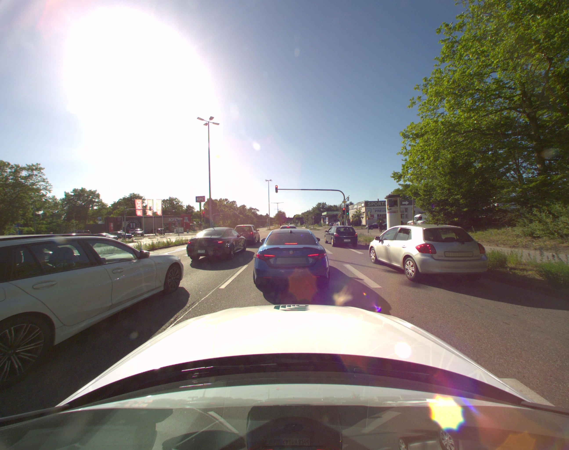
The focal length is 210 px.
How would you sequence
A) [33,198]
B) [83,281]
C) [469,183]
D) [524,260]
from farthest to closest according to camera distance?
[33,198]
[469,183]
[524,260]
[83,281]

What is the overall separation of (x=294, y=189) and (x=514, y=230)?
18205 mm

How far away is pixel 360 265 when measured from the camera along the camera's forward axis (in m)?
7.69

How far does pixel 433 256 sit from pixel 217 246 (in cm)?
732

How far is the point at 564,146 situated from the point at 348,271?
1240 centimetres

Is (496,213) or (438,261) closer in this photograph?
(438,261)

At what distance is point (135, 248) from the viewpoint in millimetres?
4006

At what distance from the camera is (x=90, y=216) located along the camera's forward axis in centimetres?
7879

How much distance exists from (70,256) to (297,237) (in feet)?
14.7

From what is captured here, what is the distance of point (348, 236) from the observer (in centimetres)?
1414

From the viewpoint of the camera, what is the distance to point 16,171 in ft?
65.3

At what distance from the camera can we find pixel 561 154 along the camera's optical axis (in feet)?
33.2

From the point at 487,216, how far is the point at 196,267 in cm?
1819

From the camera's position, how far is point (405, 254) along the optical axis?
5.95 m

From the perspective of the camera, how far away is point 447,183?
44.2ft

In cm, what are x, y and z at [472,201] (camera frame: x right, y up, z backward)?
(1120, 133, -1297)

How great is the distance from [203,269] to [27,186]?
2830 centimetres

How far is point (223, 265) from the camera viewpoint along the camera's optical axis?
26.3ft

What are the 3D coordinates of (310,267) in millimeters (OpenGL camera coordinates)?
(476, -940, -4633)

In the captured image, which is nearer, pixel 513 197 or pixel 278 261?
pixel 278 261

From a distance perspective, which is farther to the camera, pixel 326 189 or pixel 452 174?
pixel 326 189

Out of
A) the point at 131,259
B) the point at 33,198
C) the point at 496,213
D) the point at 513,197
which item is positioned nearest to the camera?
the point at 131,259

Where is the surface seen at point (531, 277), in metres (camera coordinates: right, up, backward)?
(5.84, -1.27, -5.11)
